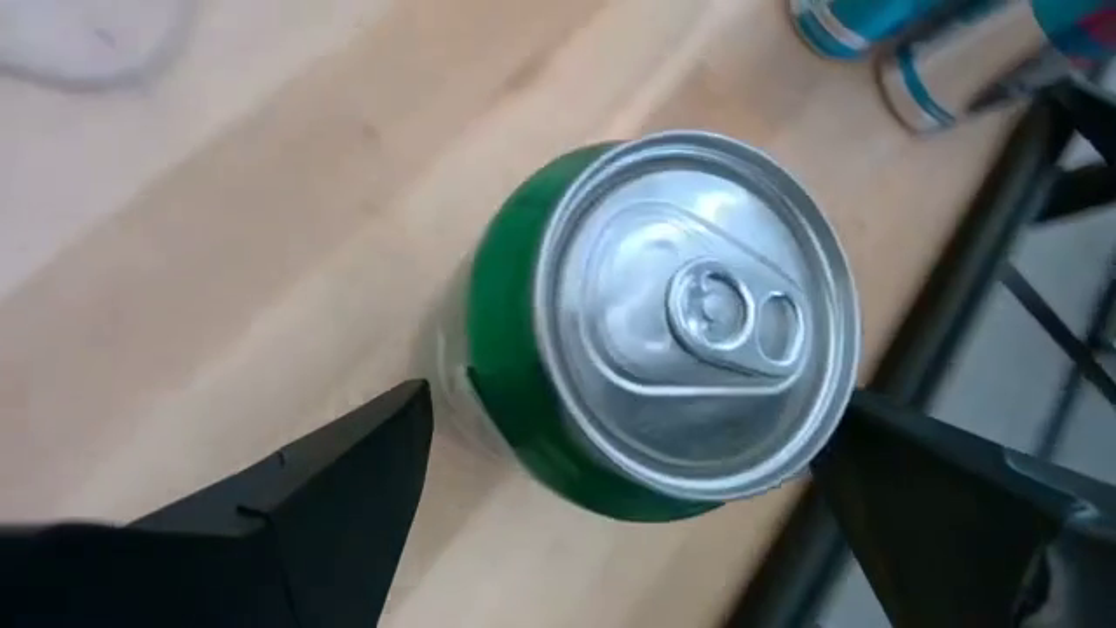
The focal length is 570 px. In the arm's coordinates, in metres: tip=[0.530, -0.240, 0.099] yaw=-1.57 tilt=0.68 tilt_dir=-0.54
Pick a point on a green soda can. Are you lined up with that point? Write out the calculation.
Green soda can: at (654, 332)
Spot straight below the gripper: (611, 411)
Error right in the picture: about -0.007 m, after correcting for the viewing angle (in raw pixels, the point is right of the landing spot)
Error up in the picture: about 0.010 m
Picture right, in the arm's axes = (cos(yaw), sin(yaw)) = (cos(-1.57), sin(-1.57)) = (0.001, -1.000)
Picture up, in the arm's axes = (-sin(yaw), cos(yaw)) = (1.000, 0.001)
Move = error right * picture right + error up * picture up = -0.007 * (0.001, -1.000) + 0.010 * (1.000, 0.001) = (0.010, 0.007) m
New position = tip + move = (0.530, -0.240) + (0.010, 0.007) = (0.540, -0.233) m
Distance to move = sqrt(0.010^2 + 0.007^2) = 0.012 m
Lined up (within 0.02 m)? 0.012 < 0.02, so yes
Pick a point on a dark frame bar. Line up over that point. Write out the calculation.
Dark frame bar: at (977, 210)
Spot straight below the gripper: (611, 411)
Error right in the picture: about 0.246 m
Error up in the picture: about 0.108 m
Picture right, in the arm's axes = (cos(yaw), sin(yaw)) = (cos(-1.57), sin(-1.57)) = (0.001, -1.000)
Picture up, in the arm's axes = (-sin(yaw), cos(yaw)) = (1.000, 0.001)
Move = error right * picture right + error up * picture up = 0.246 * (0.001, -1.000) + 0.108 * (1.000, 0.001) = (0.108, -0.246) m
New position = tip + move = (0.530, -0.240) + (0.108, -0.246) = (0.638, -0.486) m
Distance to move = sqrt(0.108^2 + (-0.246)^2) = 0.269 m
Lined up before moving (within 0.02 m)? 0.269 >= 0.02, so no
